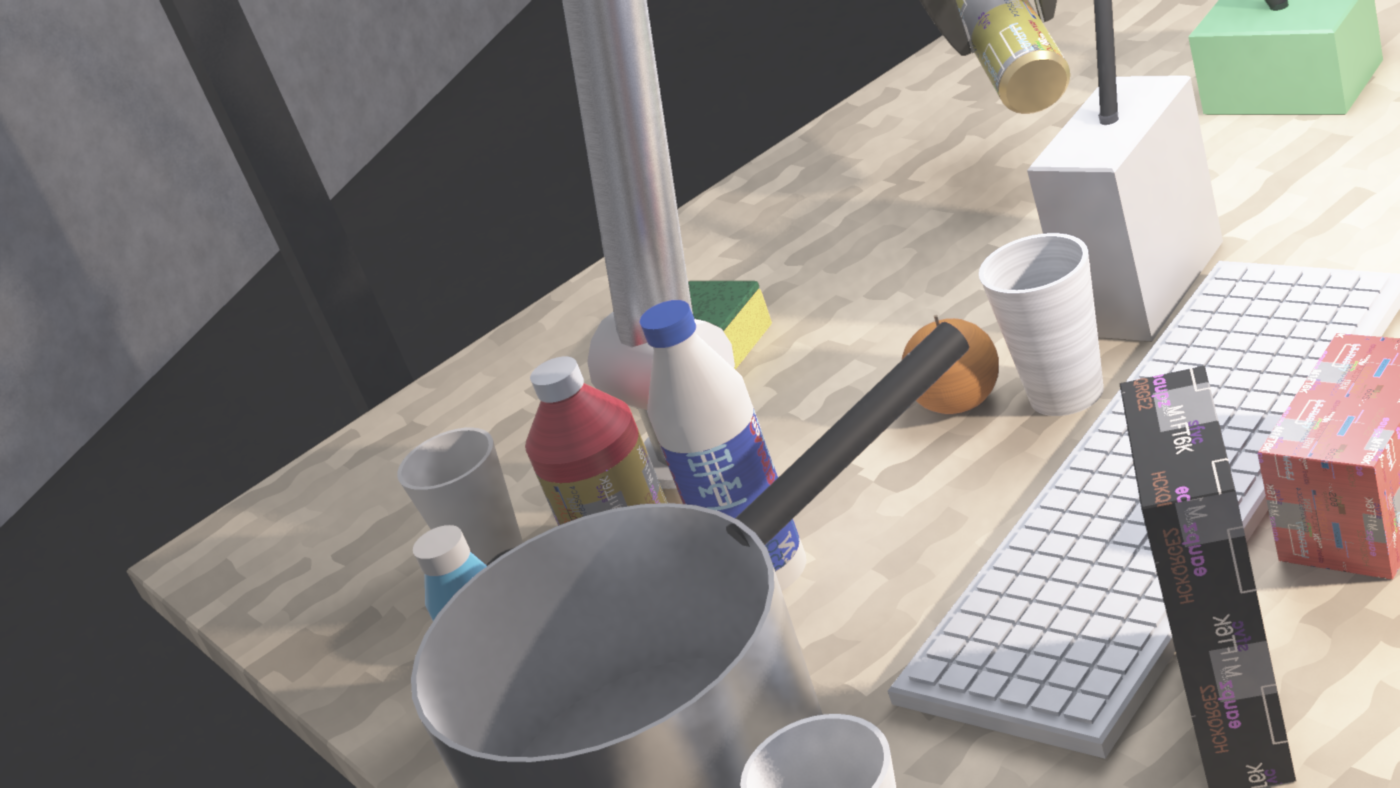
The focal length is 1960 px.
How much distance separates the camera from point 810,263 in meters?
1.52

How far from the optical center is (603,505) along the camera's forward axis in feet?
3.95

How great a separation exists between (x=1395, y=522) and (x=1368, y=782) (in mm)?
161

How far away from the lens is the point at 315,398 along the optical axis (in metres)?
3.68

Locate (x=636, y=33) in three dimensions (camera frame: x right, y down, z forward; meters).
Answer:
(-0.038, -0.213, 1.161)

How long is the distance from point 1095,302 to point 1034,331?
0.329ft

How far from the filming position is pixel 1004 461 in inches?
48.31

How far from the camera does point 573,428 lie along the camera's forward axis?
3.895 ft

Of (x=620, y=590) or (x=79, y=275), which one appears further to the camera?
(x=79, y=275)

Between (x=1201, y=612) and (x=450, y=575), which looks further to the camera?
(x=450, y=575)

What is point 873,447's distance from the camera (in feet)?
4.21

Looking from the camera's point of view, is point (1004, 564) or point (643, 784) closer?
point (643, 784)

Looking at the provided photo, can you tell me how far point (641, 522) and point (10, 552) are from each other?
2.74m

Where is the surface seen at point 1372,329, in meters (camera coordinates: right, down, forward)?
(0.412, -0.039, 1.200)

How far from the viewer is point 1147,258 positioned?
49.87 inches

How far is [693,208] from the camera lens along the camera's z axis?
1666 millimetres

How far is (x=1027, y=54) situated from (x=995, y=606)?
1.520 feet
